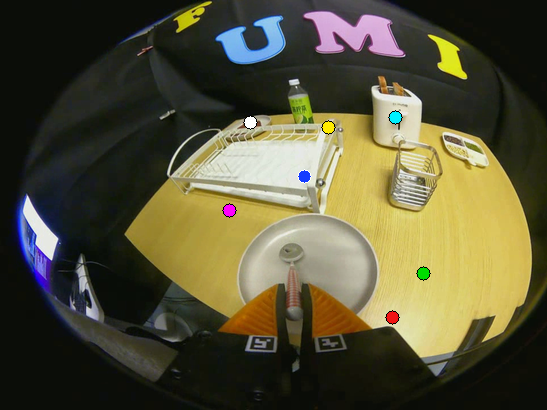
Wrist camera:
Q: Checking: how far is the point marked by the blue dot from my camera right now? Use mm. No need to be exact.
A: 384 mm
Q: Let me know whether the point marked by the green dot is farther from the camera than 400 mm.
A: no
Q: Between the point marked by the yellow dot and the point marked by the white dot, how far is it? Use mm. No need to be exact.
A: 529 mm
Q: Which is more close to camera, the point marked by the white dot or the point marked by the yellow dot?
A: the point marked by the yellow dot
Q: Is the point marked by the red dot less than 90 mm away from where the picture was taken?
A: no
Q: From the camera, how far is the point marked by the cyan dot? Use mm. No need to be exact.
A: 316 mm
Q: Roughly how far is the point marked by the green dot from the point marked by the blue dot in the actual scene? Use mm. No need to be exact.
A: 305 mm
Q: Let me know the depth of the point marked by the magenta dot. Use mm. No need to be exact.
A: 399 mm
